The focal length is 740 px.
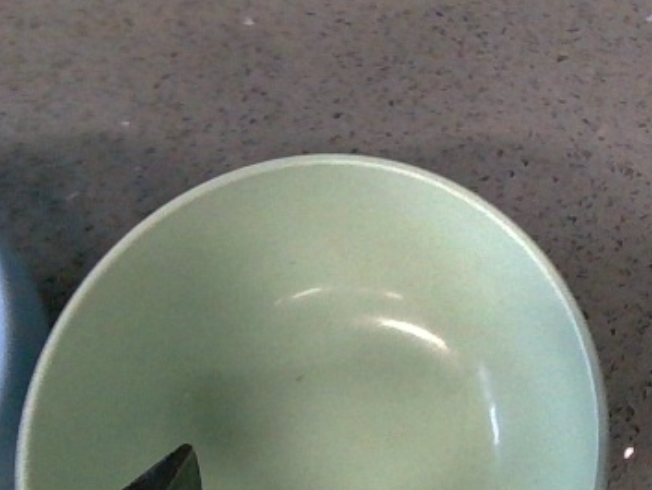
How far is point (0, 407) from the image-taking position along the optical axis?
0.176 metres

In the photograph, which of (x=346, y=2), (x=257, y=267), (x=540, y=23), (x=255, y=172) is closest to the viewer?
(x=255, y=172)

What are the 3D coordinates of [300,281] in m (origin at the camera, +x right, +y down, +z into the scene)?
(-0.007, 0.010, 0.206)

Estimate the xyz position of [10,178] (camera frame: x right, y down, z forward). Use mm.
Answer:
(-106, -22, 269)

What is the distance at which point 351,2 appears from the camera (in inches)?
10.41

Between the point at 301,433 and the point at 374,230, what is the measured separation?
0.215 ft

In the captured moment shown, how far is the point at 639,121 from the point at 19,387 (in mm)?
191

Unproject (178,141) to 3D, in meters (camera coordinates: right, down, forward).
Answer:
(-0.049, -0.034, 0.259)

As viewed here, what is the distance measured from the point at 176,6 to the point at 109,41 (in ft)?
0.088

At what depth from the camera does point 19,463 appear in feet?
0.543

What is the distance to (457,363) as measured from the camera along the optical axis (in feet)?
0.675

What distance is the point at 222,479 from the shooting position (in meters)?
0.211

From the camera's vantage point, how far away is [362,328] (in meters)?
0.211

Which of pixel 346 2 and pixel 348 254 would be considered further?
pixel 346 2

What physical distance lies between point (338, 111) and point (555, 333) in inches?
4.71

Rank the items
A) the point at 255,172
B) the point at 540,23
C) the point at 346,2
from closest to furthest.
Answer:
the point at 255,172 < the point at 540,23 < the point at 346,2

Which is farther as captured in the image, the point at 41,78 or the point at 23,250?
the point at 41,78

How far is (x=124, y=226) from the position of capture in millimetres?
251

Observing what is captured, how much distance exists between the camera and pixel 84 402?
7.02 inches

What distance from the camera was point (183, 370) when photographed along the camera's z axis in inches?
8.22

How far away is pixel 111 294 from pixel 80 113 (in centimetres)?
11.4

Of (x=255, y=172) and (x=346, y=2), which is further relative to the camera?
(x=346, y=2)

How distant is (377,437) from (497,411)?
0.114 feet
